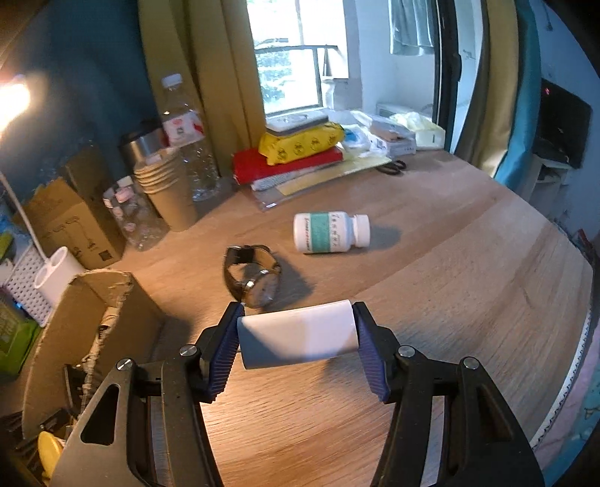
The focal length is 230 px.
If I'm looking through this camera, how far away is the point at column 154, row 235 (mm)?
Roughly 301mm from the viewpoint.

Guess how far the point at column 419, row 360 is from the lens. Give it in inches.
I'd estimate 2.6in.

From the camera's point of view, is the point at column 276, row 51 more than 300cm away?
no

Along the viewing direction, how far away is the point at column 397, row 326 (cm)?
Looks like 17.9cm.

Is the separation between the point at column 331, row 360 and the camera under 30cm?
yes

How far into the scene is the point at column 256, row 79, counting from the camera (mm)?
Roughly 321mm.

